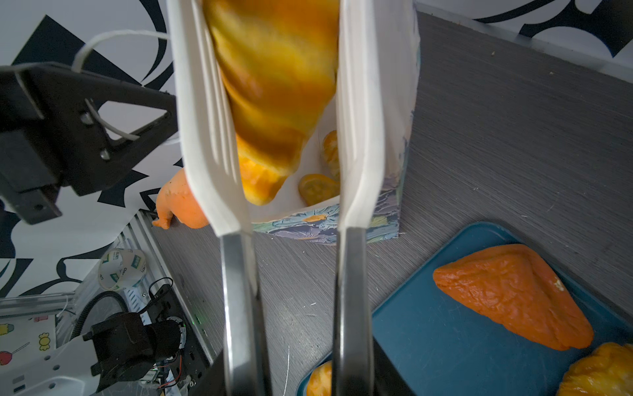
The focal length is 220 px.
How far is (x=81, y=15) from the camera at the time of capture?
0.334 m

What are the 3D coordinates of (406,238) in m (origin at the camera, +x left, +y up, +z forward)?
(-0.160, -0.054, 0.338)

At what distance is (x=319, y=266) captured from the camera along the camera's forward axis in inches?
14.89

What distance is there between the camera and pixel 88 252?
22.30 inches

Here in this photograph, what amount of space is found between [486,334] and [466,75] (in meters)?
0.361

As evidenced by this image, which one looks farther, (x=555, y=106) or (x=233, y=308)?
(x=555, y=106)

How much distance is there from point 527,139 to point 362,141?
396mm

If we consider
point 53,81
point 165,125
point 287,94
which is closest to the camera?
point 287,94

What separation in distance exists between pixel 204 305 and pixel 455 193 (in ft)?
1.593

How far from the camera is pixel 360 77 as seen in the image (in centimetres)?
6.5

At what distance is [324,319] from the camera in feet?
1.167

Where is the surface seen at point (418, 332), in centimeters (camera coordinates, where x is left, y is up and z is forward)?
(-15.9, -16.8, 30.2)

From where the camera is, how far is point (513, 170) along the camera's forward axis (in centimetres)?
31.0

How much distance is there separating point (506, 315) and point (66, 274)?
88.1 cm

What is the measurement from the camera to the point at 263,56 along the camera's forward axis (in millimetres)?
84

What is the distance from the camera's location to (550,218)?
28.5cm

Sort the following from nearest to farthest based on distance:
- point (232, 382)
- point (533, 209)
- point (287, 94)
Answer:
point (232, 382), point (287, 94), point (533, 209)

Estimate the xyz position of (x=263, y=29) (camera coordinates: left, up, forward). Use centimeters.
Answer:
(1.4, 5.7, 7.9)

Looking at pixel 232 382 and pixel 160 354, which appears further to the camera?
pixel 160 354

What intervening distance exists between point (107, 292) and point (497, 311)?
0.635 m

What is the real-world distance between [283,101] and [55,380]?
1.382 feet

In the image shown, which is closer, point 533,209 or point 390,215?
point 390,215

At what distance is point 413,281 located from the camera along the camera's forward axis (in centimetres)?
31.8
